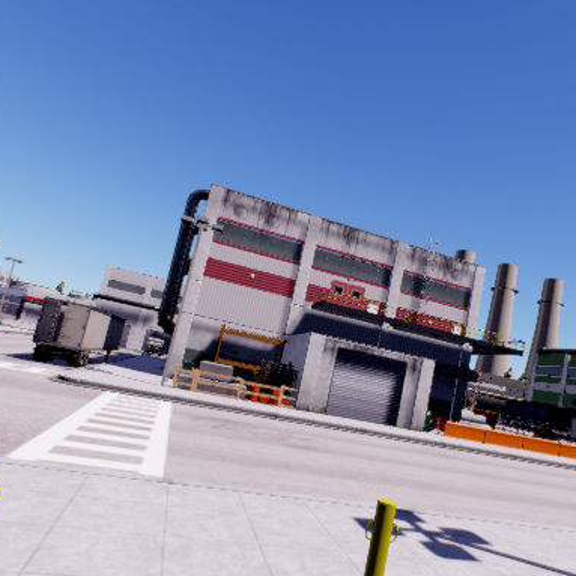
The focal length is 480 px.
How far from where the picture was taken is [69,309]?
104ft

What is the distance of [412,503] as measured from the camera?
37.8ft

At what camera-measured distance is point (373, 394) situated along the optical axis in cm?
3109

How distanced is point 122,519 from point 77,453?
4766 millimetres

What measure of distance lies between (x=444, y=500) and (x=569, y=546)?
3.88 m

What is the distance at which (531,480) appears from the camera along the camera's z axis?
1956cm

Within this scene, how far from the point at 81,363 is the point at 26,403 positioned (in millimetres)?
17932

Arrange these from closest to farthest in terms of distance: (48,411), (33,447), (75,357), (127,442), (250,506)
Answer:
(250,506)
(33,447)
(127,442)
(48,411)
(75,357)

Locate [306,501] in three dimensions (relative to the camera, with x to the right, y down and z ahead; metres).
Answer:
(0.38, 4.12, 9.00)

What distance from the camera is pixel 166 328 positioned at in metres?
41.4

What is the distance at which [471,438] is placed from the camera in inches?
1249

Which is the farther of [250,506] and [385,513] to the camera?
[250,506]

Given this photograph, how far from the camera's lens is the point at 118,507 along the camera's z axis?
7.01 m

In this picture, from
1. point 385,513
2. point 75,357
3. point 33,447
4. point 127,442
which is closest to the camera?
point 385,513

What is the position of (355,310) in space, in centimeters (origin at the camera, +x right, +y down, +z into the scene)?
(532, 186, 3627)

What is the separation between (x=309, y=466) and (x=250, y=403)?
14.2 m

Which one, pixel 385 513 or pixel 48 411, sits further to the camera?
pixel 48 411

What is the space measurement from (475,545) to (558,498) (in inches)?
428

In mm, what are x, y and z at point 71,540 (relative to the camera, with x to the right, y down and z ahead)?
(-2446, 2922, 5673)

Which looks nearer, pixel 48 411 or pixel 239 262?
pixel 48 411

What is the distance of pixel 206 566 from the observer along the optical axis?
5.53 metres

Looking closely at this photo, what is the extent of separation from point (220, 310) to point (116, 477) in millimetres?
28951

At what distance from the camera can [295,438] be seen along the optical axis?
19051 millimetres
